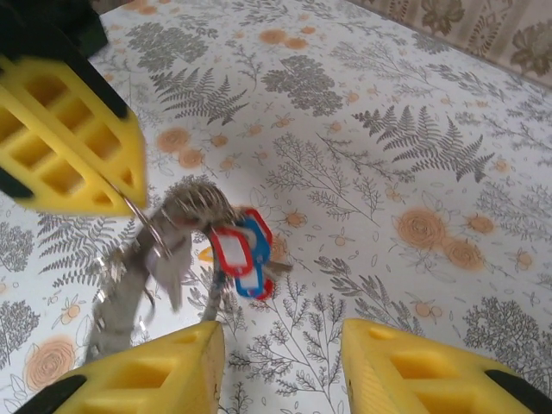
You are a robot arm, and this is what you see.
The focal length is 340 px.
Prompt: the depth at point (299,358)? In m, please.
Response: It's roughly 0.262 m from the lens.

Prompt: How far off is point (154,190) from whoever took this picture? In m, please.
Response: 0.362 m, roughly.

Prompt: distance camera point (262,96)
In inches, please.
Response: Around 17.2 in.

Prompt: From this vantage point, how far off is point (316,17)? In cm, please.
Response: Depth: 53.3 cm.

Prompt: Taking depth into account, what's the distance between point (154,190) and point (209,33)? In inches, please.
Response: Estimated: 12.0 in.

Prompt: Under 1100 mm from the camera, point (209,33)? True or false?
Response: True.

